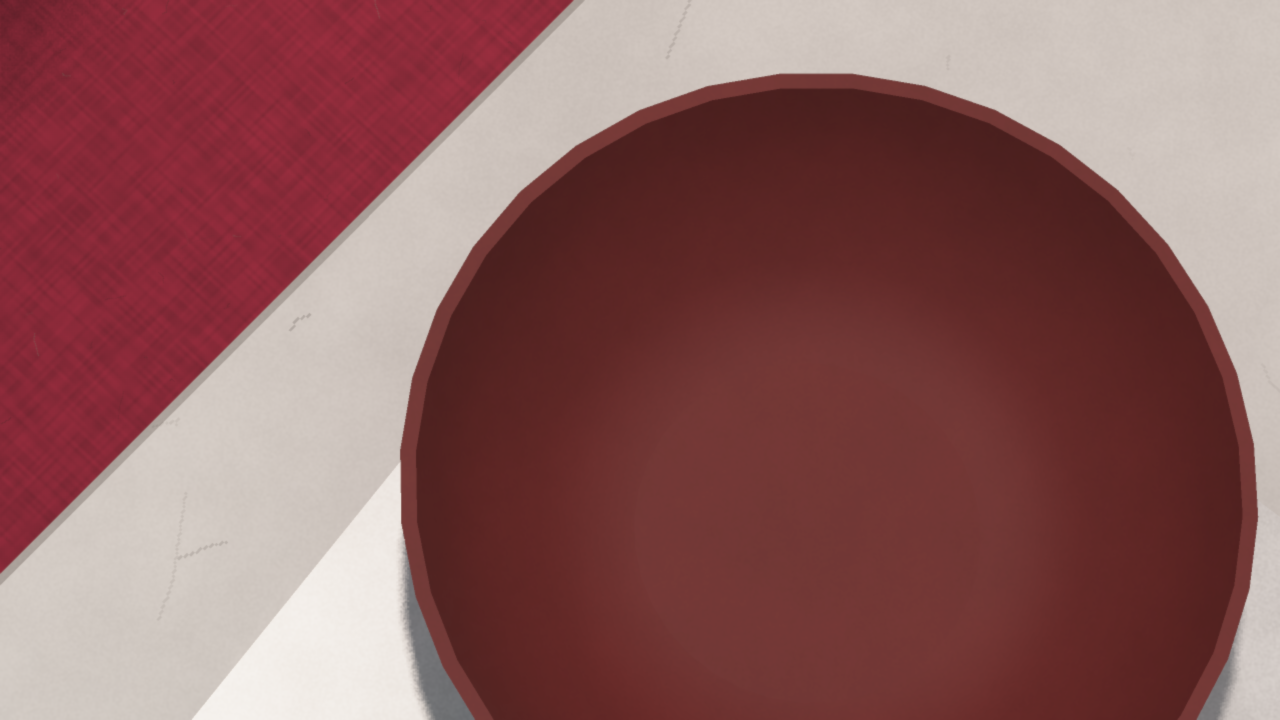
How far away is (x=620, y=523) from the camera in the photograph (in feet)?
3.351

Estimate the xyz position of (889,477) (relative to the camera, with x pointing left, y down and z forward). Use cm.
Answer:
(-4.9, 2.3, 102.8)

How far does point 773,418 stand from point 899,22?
0.089 meters

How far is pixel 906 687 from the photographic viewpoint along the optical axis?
101.8 centimetres

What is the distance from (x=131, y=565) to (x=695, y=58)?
0.505 feet

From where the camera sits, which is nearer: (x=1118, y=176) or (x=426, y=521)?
(x=426, y=521)

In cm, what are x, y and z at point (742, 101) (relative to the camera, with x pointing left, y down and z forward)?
(-2.0, -5.0, 100.6)

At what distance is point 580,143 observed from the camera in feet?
3.278

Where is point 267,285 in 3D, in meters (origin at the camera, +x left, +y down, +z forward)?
(0.130, -0.026, 1.814)

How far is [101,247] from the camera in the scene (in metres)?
1.813

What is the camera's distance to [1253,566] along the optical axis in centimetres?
103.4

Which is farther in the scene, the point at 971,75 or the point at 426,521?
the point at 971,75

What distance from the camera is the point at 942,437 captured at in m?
1.031

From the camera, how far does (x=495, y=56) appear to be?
1842mm

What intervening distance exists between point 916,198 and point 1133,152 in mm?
56

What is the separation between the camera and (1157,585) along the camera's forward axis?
3.302ft

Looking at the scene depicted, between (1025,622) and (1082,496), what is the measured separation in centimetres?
2.7

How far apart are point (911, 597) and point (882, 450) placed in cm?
3.0

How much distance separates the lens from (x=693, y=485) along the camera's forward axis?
40.35 inches

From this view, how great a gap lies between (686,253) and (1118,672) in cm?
11.8
